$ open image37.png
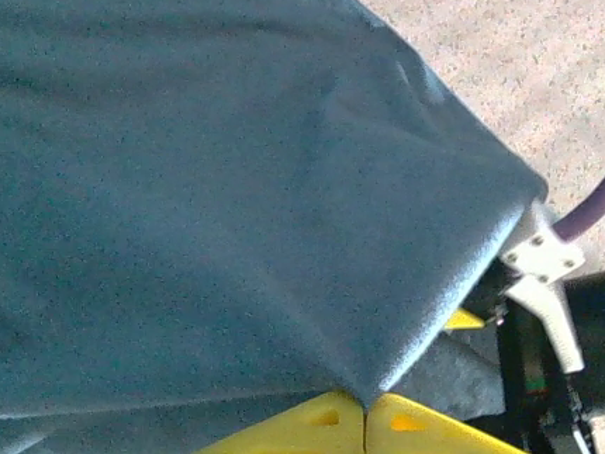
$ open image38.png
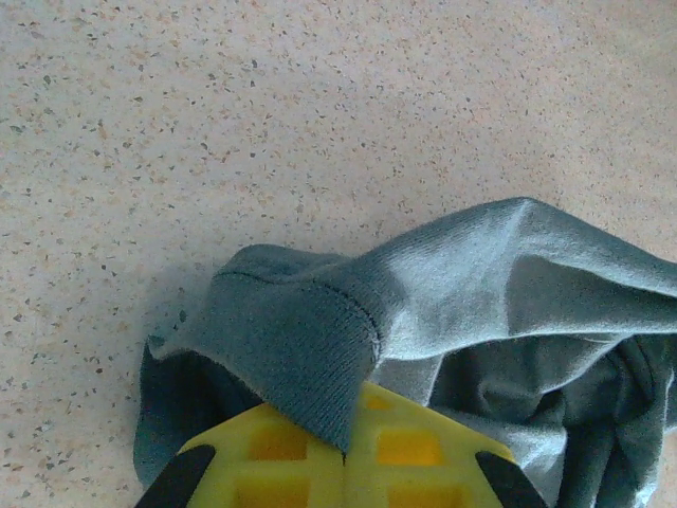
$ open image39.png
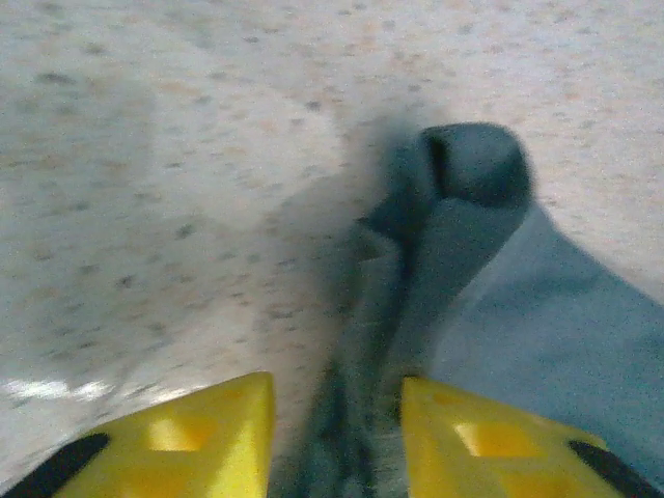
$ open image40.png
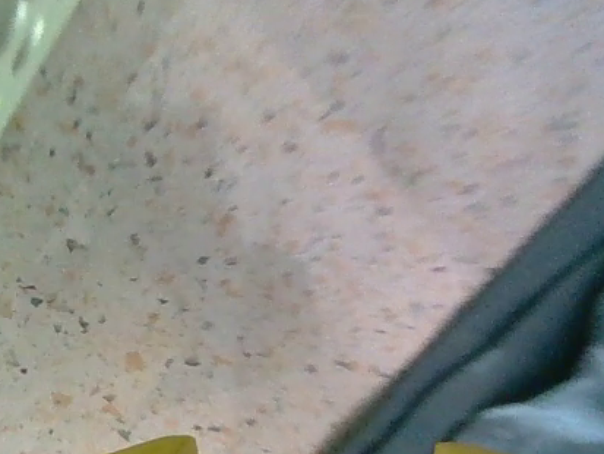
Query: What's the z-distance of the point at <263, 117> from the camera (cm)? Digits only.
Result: 12.5
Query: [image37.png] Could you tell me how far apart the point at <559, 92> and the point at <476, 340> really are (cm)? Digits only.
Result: 23.2
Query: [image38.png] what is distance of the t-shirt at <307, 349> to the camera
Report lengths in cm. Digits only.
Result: 7.9
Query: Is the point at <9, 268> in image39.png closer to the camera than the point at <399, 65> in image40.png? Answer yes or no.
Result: Yes
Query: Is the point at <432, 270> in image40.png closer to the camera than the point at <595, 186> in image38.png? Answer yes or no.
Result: Yes
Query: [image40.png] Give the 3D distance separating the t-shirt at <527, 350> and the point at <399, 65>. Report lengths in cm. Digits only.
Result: 8.2
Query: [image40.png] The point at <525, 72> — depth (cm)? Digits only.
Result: 14.0
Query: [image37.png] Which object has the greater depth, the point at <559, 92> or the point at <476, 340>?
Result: point at <559, 92>
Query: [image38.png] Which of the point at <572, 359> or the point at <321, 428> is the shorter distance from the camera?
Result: point at <321, 428>
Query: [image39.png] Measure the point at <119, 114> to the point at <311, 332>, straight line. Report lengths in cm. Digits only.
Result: 8.2
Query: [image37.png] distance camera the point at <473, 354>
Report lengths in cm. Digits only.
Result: 34.7
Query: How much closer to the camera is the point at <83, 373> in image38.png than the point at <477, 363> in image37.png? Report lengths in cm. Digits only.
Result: 17.0
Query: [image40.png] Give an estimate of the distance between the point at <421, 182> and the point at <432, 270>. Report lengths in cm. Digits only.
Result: 2.2
